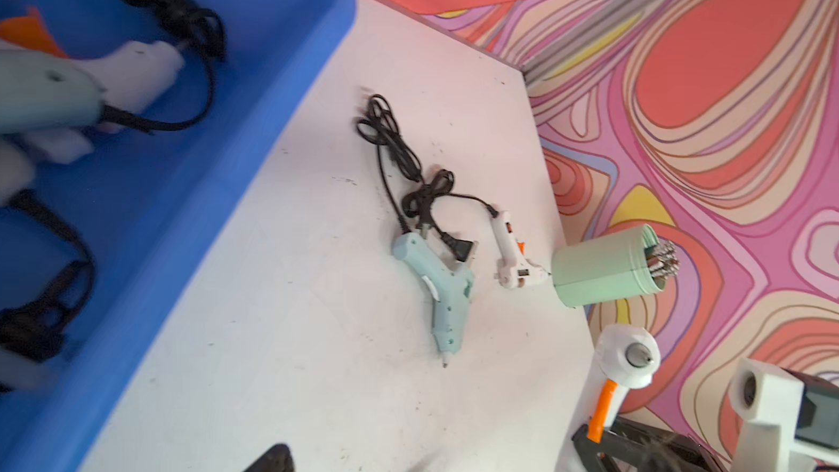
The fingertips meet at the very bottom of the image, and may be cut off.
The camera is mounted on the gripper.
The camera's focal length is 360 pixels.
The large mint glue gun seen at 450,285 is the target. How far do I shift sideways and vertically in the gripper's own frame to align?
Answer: 0.6 in to the left / 4.7 in down
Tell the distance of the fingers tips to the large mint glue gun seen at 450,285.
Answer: 12.5 in
